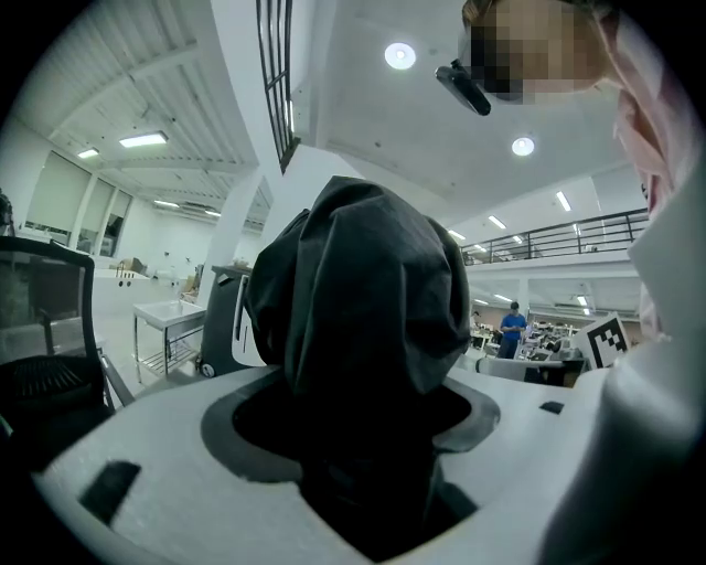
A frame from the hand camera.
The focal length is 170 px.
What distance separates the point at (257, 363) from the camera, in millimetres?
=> Somewhere near 1241 millimetres.
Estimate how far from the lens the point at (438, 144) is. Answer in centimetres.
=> It's about 375.0 centimetres away.
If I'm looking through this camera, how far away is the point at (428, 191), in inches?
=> Roughly 239.5 inches.
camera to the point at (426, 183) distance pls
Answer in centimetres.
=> Depth: 568.2 centimetres.
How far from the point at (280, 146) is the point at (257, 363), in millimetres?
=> Approximately 3344 millimetres.
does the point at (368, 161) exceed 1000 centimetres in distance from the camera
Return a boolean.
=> false
